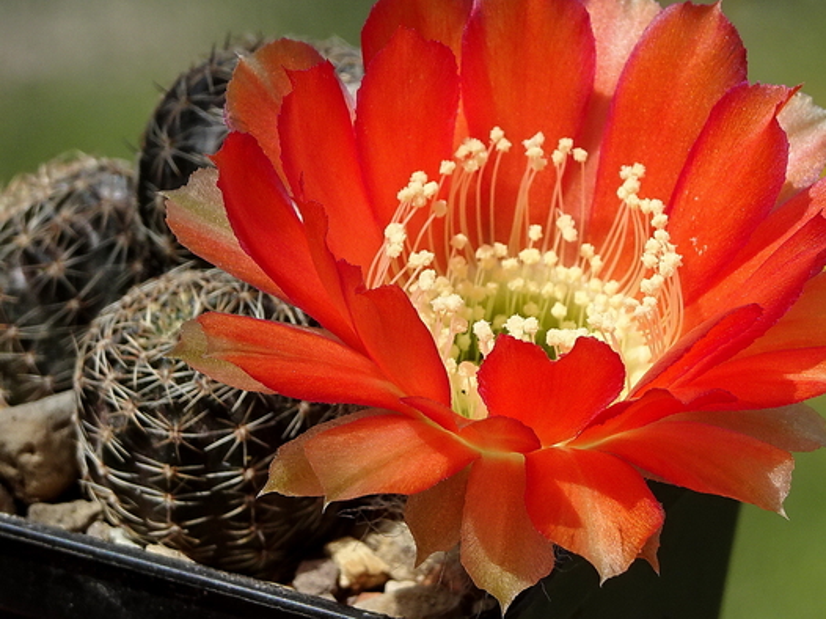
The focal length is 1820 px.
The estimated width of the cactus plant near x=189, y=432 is 2cm.
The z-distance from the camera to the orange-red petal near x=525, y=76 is 14cm.
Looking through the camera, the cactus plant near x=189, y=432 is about 14cm away.
